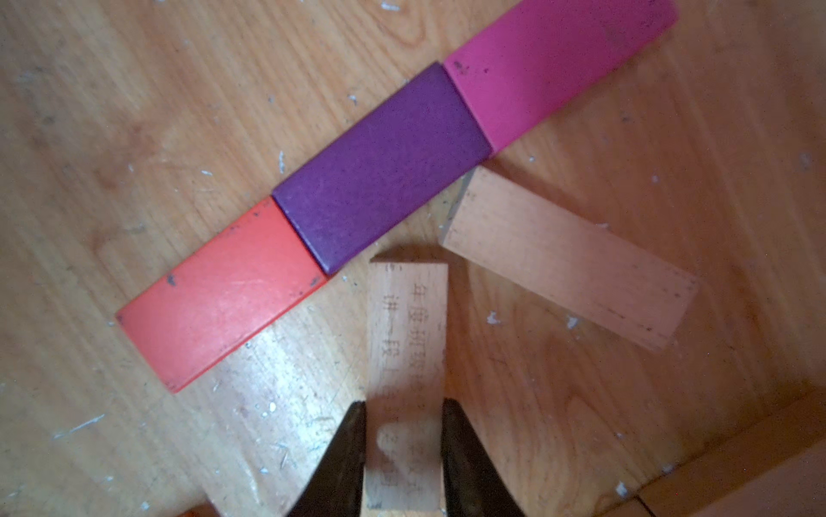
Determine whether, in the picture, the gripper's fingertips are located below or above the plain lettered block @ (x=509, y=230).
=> below
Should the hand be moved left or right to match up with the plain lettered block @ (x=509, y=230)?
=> right
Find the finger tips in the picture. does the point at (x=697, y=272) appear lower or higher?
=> higher
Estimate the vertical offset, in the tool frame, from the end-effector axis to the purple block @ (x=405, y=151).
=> 7 centimeters up
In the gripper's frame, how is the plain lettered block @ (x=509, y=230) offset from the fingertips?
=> 3 centimeters to the right, 6 centimeters up, 2 centimeters forward
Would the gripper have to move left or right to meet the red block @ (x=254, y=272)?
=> left
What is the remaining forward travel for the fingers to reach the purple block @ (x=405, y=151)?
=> 2 centimeters
